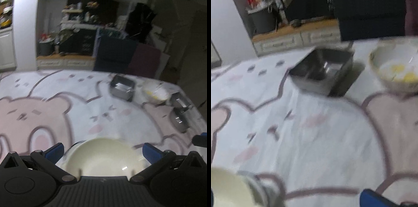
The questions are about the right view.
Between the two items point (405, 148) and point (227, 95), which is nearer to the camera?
point (405, 148)

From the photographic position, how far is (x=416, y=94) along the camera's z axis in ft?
1.389

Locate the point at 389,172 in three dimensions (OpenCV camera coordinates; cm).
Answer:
(11.3, 9.9, 31.4)

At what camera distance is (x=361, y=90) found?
18.35 inches

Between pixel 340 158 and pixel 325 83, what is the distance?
0.492ft

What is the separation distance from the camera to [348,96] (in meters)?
0.458

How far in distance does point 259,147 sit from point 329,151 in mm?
132

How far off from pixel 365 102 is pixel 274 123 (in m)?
0.184

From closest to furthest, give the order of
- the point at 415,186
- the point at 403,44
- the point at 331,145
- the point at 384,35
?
the point at 415,186, the point at 331,145, the point at 403,44, the point at 384,35

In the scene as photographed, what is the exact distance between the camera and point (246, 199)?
0.273m

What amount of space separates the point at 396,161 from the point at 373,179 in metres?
0.046

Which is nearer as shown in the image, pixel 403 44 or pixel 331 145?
pixel 331 145

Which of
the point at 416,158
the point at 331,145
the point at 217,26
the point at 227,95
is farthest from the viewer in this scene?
the point at 217,26

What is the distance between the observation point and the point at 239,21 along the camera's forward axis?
2.113 m

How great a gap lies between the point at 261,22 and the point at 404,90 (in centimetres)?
204.5

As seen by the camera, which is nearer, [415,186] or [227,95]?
[415,186]

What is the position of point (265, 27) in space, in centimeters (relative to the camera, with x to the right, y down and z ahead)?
(-47.8, -79.0, 220.7)

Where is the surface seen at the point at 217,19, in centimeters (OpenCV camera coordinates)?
(-96.3, -90.6, 209.2)

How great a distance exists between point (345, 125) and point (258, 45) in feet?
6.954

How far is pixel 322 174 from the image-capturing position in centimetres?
33.5

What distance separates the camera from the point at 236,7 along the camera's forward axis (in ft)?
6.587

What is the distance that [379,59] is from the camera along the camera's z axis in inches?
19.67

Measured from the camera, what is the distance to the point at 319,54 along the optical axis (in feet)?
1.801
